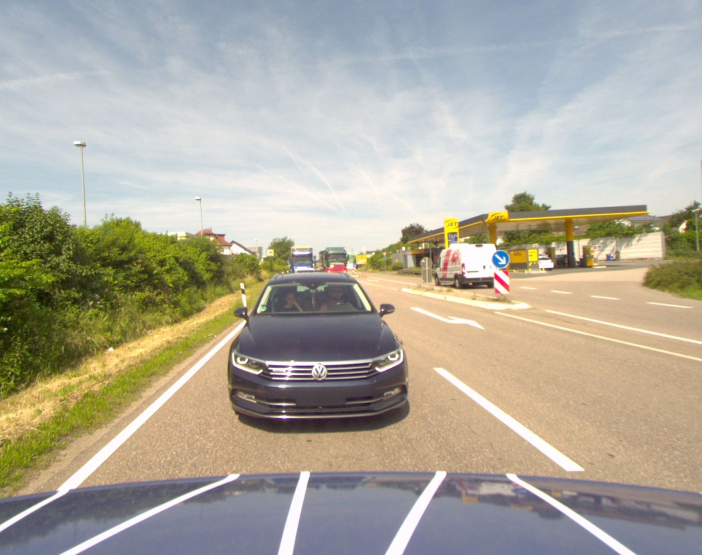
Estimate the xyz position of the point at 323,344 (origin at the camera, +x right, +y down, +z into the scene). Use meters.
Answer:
(-0.31, 0.68, 4.07)

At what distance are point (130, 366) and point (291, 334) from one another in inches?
156

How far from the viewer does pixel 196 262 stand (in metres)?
20.2

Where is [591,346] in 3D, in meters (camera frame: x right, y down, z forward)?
(4.41, 1.28, 8.13)

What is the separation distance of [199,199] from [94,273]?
94.5ft

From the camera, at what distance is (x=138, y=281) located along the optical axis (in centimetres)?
1388

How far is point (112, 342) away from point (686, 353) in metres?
12.0

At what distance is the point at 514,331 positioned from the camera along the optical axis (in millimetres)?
9897

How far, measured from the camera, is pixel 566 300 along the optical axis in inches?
664

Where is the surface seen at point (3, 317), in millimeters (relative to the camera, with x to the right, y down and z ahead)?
(-6695, 781, 6999)

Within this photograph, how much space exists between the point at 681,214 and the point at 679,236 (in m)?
12.7

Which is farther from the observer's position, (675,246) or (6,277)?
(675,246)

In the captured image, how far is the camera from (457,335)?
9.49 m

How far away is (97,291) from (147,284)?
3.37 metres

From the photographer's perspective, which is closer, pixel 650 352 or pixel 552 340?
pixel 650 352

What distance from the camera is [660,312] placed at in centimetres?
1305

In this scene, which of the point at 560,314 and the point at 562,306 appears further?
the point at 562,306

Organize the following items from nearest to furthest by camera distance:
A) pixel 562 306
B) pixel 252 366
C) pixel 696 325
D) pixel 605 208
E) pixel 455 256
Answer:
pixel 252 366 → pixel 696 325 → pixel 562 306 → pixel 455 256 → pixel 605 208

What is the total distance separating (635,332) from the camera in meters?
9.63

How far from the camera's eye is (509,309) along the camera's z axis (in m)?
13.0

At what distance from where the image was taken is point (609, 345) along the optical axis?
8.21 metres

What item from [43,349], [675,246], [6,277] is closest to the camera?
[6,277]

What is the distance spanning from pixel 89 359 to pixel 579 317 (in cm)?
1285
